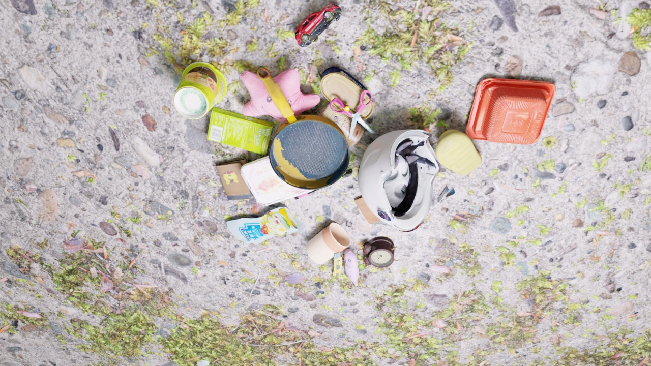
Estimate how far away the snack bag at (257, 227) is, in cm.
136.0
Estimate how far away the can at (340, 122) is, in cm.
115.3
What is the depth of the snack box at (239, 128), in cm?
119.2
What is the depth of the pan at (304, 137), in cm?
108.4
